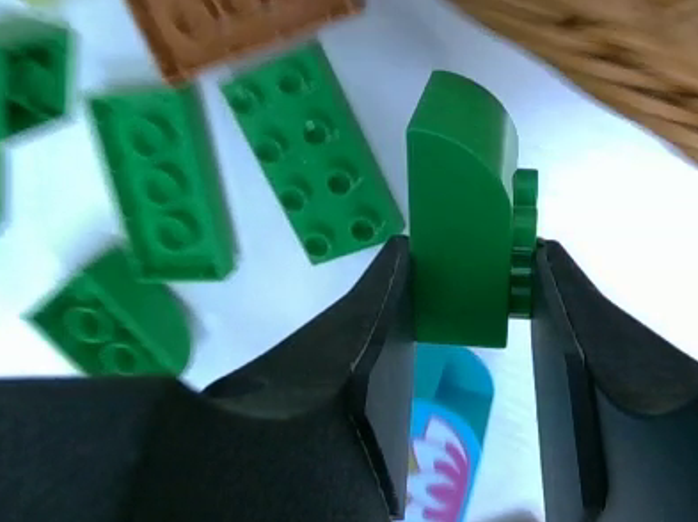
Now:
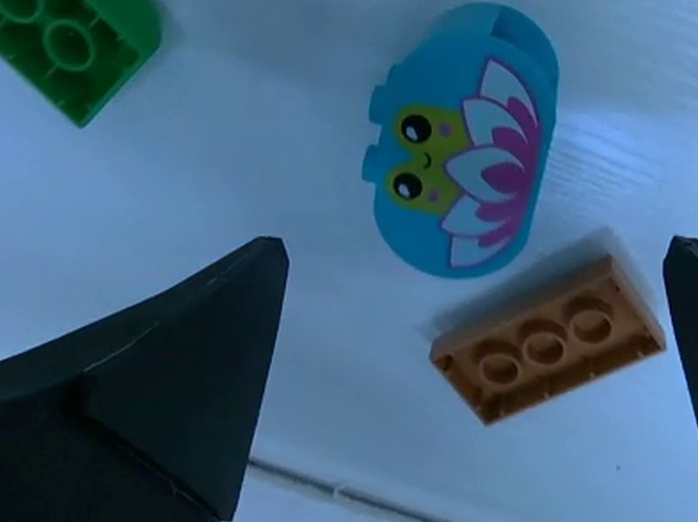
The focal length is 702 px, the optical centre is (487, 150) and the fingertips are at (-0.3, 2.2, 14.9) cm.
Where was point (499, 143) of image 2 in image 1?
[438, 470]
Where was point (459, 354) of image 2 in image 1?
out of view
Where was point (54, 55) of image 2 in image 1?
[112, 364]
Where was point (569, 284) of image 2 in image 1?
out of view
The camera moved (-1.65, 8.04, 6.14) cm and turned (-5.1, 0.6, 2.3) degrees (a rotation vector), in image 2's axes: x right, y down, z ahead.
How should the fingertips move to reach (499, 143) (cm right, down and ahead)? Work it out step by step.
Match in image 1: (438, 470)
Lens distortion: small
Without the rotation = (438, 470) rotated by (5.1, -0.6, -2.3) degrees = (444, 399)
Shift in y = 399 − 143 = 256 px
Pixels from centre = 399 − 150 = 249 px
Depth = (focal length × move down − pixels from centre × move ahead) / shift = (702 × 8.04 − 249 × 6.14) / 256 = (5644.08 − 1528.86) / 256 = 4115.22 / 256 = 16.1 cm
Right of the camera = (x − centre x) × depth / focal length = (499 − 487) × 16.1 / 702 = 0.3 cm
Down from the camera = (y − centre y) × depth / focal length = (143 − 150) × 16.1 / 702 = -0.2 cm
From the fingertips = (right, down, depth) − fingertips = (0.3, -0.2, 16.1) − (-0.3, 2.2, 14.9) = (0.6, -2.4, 1.2) cm
Between the fingers? no
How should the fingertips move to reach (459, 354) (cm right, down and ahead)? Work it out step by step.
Match in image 1: out of view, so can't triangulate
Estimated depth ≈ 21.3 cm
Right of the camera = (x − centre x) × depth / focal length = (459 − 487) × 21.3 / 702 = -0.8 cm
Down from the camera = (y − centre y) × depth / focal length = (354 − 150) × 21.3 / 702 = 6.2 cm
From the fingertips = (right, down, depth) − fingertips = (-0.8, 6.2, 21.3) − (-0.3, 2.2, 14.9) = (-0.5, 4.0, 6.4) cm
Between the fingers? no
